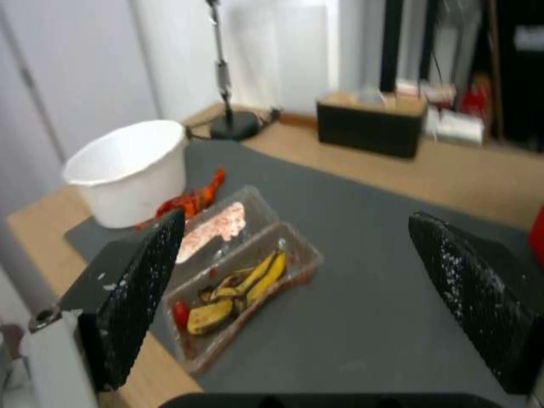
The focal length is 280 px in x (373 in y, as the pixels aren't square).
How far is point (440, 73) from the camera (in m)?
1.55
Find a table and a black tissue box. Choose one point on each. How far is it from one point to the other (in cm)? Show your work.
Table: at (33, 226), depth ≈ 58.4 cm
Black tissue box: at (368, 121), depth ≈ 59.6 cm
Offset across the image ≈ 73.6 cm
Depth offset = 59.6 − 58.4 = 1.2 cm
Total distance = √(offset across the image² + depth offset²) = √(73.6² + 1.2²) = 73.6 cm
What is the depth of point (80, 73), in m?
1.05
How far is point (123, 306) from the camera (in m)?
0.08
